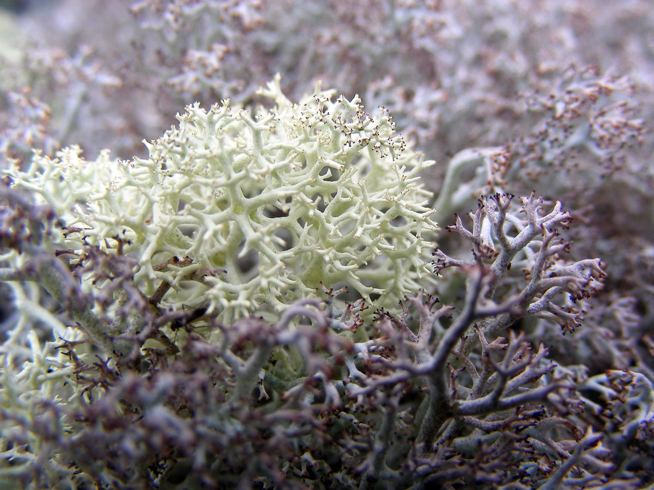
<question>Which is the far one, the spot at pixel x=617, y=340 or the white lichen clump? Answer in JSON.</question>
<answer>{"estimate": "spot at pixel x=617, y=340"}</answer>
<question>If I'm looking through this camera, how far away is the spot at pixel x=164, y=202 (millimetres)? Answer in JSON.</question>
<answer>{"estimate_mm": 71}</answer>
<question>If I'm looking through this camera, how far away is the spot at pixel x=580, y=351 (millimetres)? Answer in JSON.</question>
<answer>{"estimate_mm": 88}</answer>
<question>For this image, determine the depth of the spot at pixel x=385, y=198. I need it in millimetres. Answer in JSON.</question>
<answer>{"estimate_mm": 74}</answer>
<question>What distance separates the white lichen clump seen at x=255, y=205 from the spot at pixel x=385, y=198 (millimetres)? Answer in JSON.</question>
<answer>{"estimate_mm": 17}</answer>
